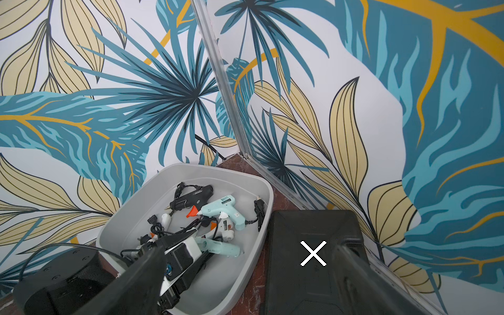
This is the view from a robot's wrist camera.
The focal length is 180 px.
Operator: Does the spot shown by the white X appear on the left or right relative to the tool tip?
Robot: right
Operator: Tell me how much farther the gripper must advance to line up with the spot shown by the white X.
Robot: ~16.8cm
